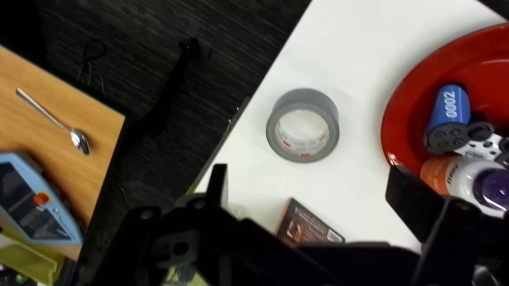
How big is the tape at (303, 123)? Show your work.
Actual size ≈ 10.7 cm
Edges: (302, 89), (302, 162)
Size in pixels = 162 - 89 = 73 px
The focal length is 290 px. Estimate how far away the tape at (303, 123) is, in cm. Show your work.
Distance from the camera = focal length × actual size / size in pixels = 290 × 10.7 / 73 = 42.5 cm
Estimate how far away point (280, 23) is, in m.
1.104
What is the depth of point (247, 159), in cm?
51.7
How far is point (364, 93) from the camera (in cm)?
41.3
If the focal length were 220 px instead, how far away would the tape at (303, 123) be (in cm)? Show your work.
Distance from the camera = focal length × actual size / size in pixels = 220 × 10.7 / 73 = 32.2 cm
